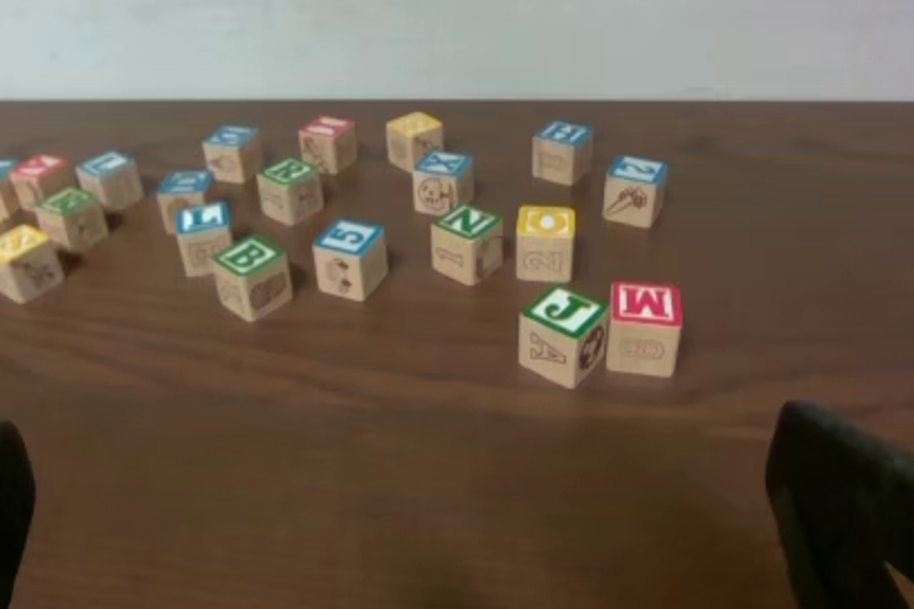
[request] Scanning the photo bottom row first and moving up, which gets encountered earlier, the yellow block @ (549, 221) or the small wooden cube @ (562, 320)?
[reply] The small wooden cube.
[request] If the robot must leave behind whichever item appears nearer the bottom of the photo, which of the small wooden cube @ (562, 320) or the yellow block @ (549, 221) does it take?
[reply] The yellow block.
